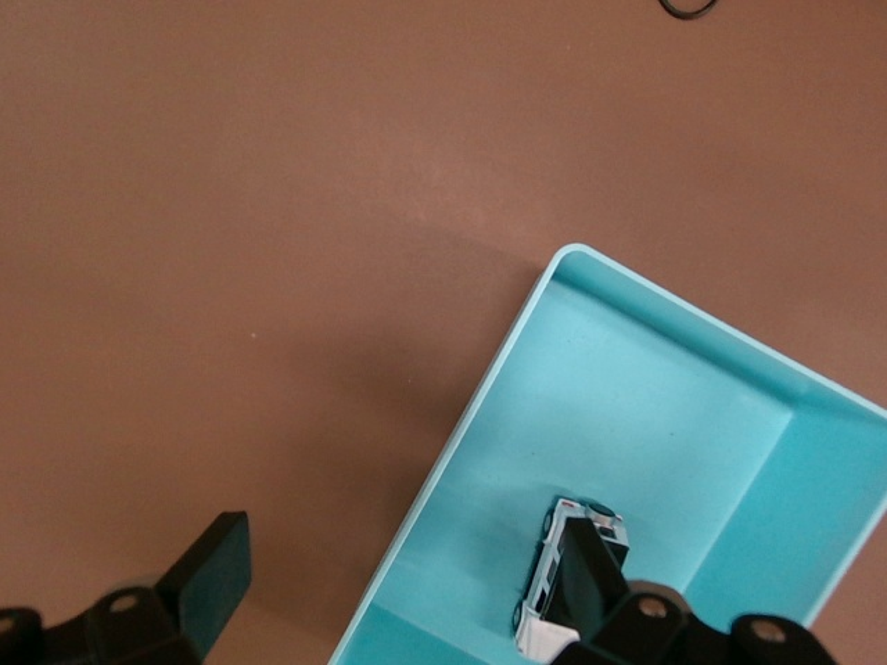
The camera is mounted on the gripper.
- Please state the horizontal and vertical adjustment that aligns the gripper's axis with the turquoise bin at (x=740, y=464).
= Right 23.7 centimeters, down 6.7 centimeters.
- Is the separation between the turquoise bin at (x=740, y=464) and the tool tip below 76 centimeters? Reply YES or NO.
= YES.
